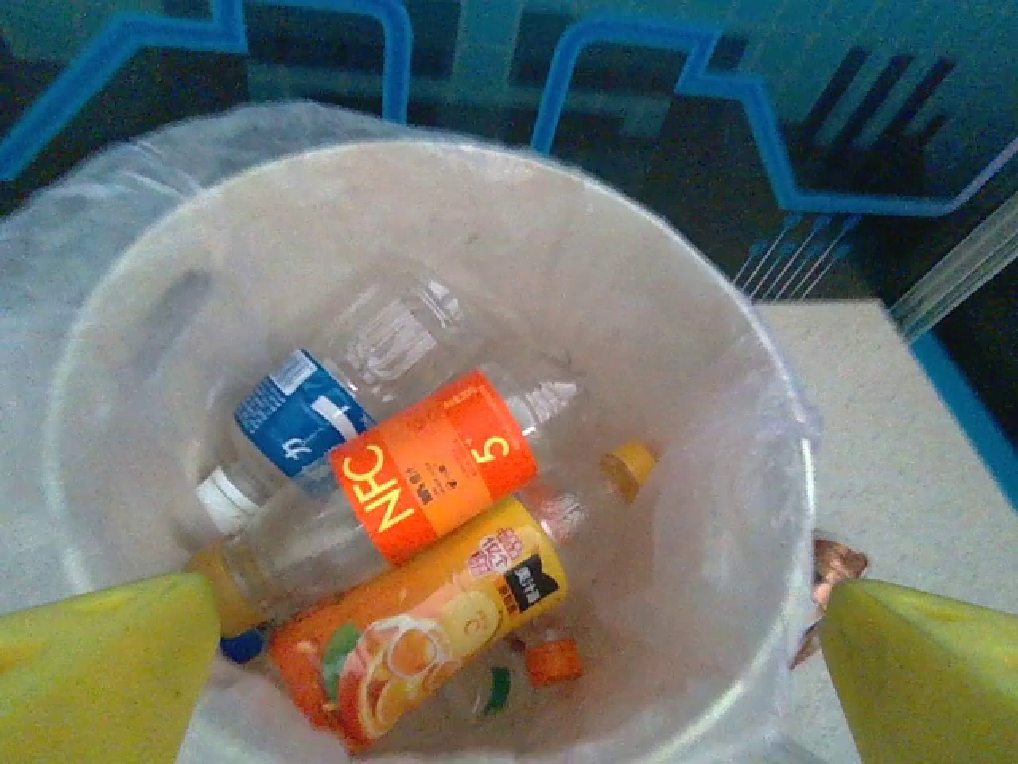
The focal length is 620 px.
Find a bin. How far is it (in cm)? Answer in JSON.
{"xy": [700, 319], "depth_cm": 28.0}
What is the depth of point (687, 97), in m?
0.479
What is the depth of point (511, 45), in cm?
41.9
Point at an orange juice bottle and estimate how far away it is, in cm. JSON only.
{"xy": [417, 624], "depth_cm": 25.8}
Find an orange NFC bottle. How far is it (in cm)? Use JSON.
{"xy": [438, 471], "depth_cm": 25.6}
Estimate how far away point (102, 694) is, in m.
0.070
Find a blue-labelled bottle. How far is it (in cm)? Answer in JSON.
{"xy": [295, 427], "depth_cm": 28.2}
